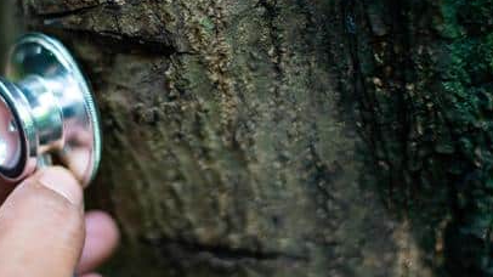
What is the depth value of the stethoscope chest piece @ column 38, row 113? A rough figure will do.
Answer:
305 millimetres.
